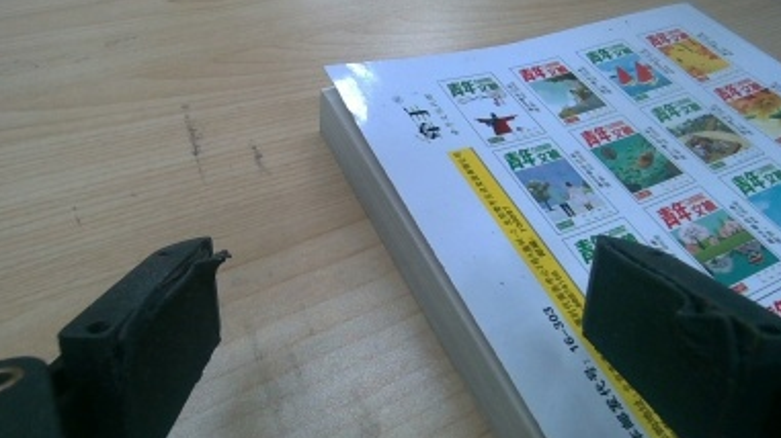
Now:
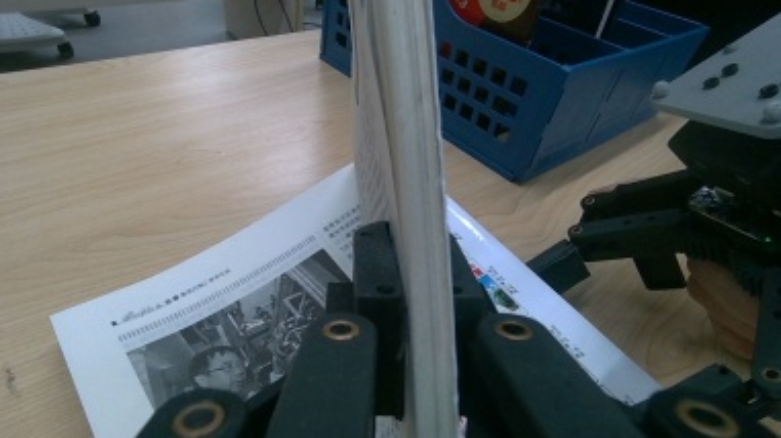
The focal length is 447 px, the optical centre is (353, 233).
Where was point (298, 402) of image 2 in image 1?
on the gripper
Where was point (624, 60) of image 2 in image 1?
out of view
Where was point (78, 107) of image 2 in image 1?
out of view
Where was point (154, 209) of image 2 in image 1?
[379, 8]
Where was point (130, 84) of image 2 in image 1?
out of view
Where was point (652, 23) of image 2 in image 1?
out of view
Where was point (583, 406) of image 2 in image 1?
on the gripper
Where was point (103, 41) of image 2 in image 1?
out of view
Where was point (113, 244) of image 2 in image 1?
[341, 38]
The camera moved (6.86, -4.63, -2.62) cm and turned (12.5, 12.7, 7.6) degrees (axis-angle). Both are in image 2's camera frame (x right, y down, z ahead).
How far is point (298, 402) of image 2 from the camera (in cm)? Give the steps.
In image 1: it moves with the camera, so can't triangulate
Estimated depth ≈ 5.7 cm
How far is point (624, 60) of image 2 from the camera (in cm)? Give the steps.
In image 1: out of view, so can't triangulate
Estimated depth ≈ 31.1 cm
